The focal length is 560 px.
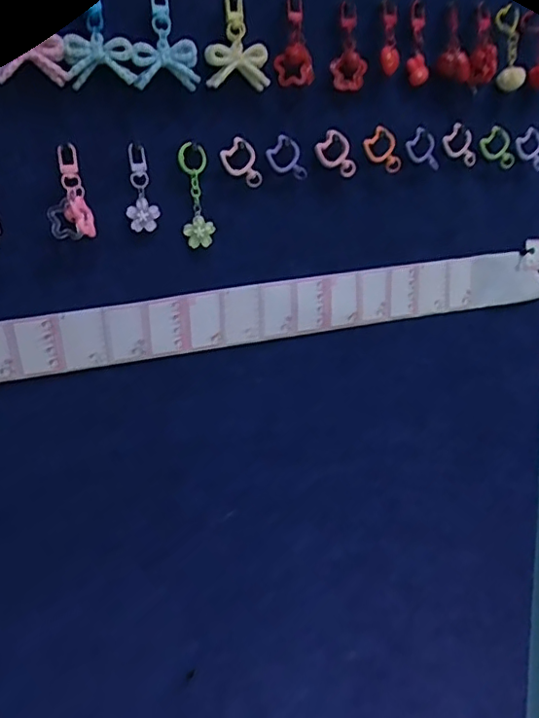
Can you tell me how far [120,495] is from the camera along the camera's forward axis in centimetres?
47.0

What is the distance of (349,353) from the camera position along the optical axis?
525mm

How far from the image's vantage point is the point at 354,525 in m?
0.569

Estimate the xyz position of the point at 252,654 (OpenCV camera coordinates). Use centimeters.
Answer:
(-1.7, 29.3, 55.2)

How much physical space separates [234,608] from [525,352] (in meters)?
0.399

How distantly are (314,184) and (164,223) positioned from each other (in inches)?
5.16

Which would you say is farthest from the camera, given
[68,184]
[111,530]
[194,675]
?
[194,675]

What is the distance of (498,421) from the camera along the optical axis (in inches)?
23.53

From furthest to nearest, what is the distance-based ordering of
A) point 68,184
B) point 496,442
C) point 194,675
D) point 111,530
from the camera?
point 496,442 > point 194,675 > point 111,530 > point 68,184

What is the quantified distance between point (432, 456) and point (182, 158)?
14.88 inches

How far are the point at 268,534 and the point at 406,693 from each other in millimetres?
288

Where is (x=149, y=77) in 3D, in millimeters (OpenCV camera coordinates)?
(-86, -201, 398)

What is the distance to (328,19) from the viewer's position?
1.437 ft

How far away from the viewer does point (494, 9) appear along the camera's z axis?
0.475m

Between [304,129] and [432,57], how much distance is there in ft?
0.432

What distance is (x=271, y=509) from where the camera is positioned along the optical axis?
532 millimetres

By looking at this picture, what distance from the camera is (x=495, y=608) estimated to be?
66.9 centimetres

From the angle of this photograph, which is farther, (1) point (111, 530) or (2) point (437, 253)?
(2) point (437, 253)

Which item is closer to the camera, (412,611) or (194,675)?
(194,675)

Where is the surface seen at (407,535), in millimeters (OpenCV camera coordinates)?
(147, 188, 594)

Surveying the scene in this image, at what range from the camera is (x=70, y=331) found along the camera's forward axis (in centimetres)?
41.6

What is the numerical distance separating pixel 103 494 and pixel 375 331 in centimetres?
28.5
